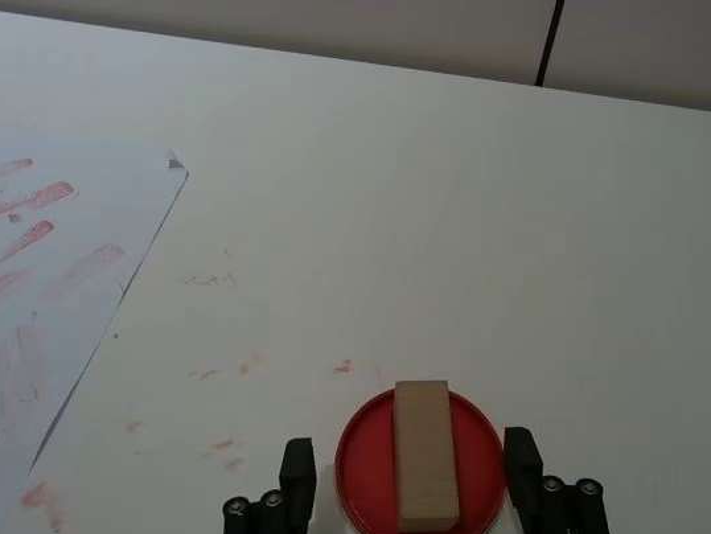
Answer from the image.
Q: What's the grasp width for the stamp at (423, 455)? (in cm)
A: I'd say 2.0 cm.
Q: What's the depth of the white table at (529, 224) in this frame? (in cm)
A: I'd estimate 27.4 cm.
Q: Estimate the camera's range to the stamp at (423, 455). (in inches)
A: Roughly 6.9 in from the viewpoint.
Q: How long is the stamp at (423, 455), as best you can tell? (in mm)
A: close to 51 mm
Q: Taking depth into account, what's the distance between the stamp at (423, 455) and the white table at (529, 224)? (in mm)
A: That's roughly 150 mm.
